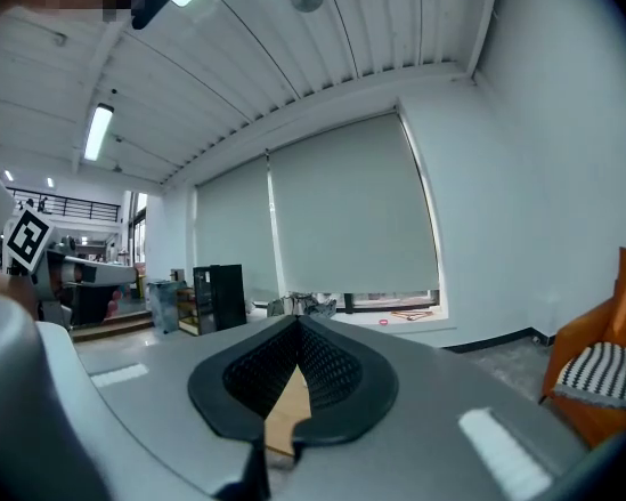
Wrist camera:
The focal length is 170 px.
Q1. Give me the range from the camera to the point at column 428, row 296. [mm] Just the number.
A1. 1699

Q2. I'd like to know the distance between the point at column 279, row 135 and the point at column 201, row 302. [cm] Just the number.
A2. 222.2

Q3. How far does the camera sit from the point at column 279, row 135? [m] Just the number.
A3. 1.885

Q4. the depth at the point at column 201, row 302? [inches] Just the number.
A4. 62.1

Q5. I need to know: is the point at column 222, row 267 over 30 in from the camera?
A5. Yep.

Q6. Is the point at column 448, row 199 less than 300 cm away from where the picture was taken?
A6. Yep.

